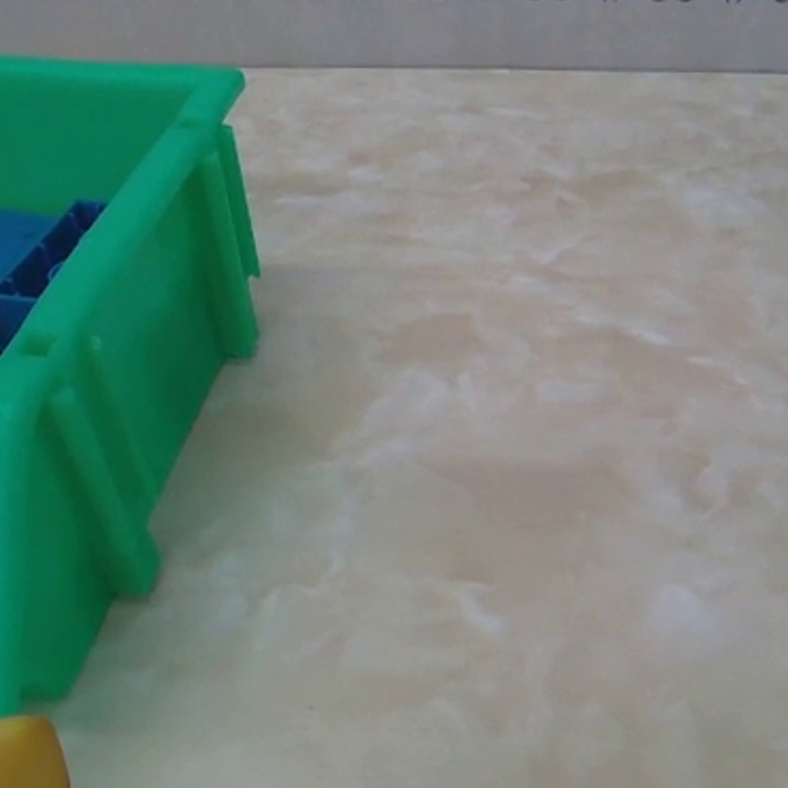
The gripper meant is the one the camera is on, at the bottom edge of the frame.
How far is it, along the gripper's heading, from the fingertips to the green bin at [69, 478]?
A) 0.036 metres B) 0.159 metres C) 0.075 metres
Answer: C) 0.075 metres
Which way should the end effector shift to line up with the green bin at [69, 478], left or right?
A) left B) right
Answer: A) left
